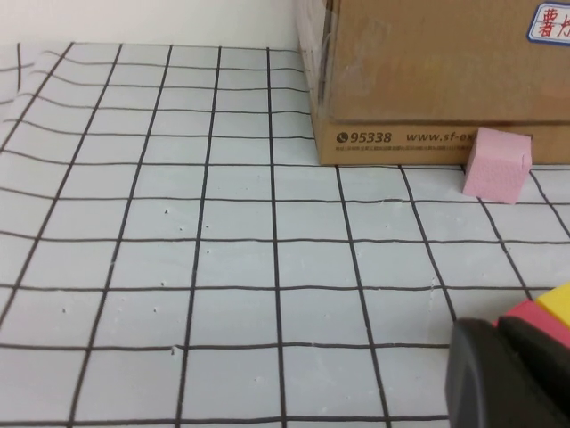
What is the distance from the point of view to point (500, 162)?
360mm

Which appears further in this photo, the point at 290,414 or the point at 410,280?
the point at 410,280

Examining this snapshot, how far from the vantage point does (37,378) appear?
0.855ft

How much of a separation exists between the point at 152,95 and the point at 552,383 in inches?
17.45

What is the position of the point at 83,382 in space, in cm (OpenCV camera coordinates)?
(-9.5, 7.7, 26.0)

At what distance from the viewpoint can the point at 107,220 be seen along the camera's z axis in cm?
34.9

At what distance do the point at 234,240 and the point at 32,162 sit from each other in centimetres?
17.1

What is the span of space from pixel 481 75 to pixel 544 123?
0.229 ft

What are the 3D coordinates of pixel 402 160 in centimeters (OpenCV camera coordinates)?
(8.9, -4.5, 39.9)

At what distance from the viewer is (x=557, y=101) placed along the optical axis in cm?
37.1

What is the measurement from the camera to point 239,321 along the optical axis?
0.29 meters

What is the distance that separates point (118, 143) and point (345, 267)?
0.692 ft

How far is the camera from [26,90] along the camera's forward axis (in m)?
0.48

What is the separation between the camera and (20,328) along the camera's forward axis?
0.28 meters

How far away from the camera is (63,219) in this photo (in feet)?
1.14

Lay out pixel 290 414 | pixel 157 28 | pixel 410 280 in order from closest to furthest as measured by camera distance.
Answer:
pixel 290 414 < pixel 410 280 < pixel 157 28

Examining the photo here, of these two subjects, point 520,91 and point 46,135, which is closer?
point 520,91

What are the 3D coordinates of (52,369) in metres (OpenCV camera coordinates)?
(-0.111, 0.072, 0.265)

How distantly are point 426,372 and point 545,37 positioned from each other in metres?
0.22

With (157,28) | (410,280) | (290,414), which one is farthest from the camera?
(157,28)

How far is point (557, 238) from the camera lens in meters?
0.35

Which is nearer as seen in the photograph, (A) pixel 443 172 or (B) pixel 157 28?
(A) pixel 443 172

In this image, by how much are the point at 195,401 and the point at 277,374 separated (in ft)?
0.14
